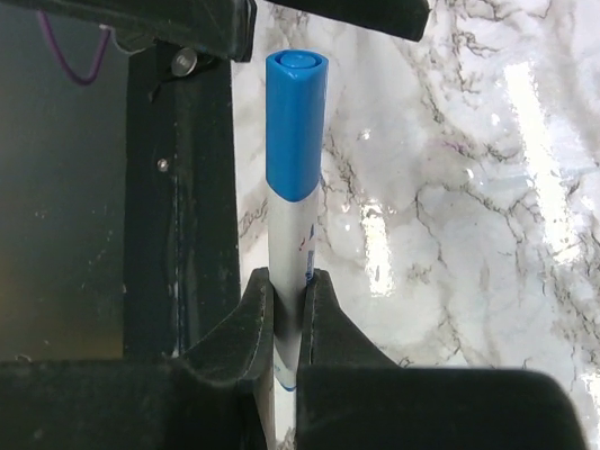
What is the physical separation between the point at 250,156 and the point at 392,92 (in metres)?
0.127

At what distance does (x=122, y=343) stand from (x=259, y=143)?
0.701 feet

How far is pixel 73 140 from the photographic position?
0.480 m

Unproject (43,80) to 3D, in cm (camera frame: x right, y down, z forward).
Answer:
(-30.5, -17.2, 52.8)

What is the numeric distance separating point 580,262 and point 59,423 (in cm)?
28.8

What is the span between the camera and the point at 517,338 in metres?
0.261

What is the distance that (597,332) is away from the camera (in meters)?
0.244

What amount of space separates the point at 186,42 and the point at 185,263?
11.92 inches

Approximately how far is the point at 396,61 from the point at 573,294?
0.202 meters

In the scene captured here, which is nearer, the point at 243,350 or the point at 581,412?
the point at 243,350

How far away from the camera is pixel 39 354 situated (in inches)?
17.25

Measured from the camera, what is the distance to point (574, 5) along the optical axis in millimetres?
282

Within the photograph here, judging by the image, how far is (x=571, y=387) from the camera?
9.62 inches

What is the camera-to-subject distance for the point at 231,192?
375mm

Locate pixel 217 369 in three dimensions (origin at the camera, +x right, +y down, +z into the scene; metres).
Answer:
(-0.013, 0.023, 0.071)

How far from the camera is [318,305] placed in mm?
109

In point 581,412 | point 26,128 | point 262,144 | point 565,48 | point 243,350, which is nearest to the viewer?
point 243,350

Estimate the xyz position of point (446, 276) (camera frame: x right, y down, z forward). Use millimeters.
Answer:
(96, 33, 286)

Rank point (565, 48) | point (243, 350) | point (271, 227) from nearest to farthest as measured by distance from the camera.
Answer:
point (243, 350) → point (271, 227) → point (565, 48)

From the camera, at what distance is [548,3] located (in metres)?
0.289

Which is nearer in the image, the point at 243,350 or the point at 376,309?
the point at 243,350

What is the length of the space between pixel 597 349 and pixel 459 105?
0.574ft
